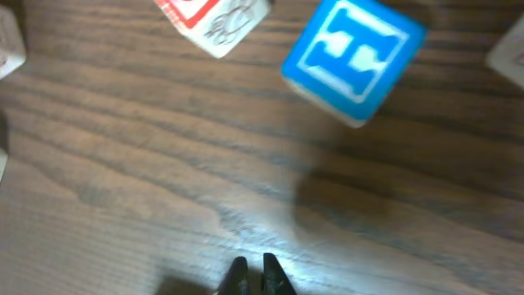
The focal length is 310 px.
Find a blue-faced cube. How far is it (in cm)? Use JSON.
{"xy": [358, 44], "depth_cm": 8.8}
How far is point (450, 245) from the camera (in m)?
0.111
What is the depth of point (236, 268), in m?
0.086
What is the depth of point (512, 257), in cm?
10.5
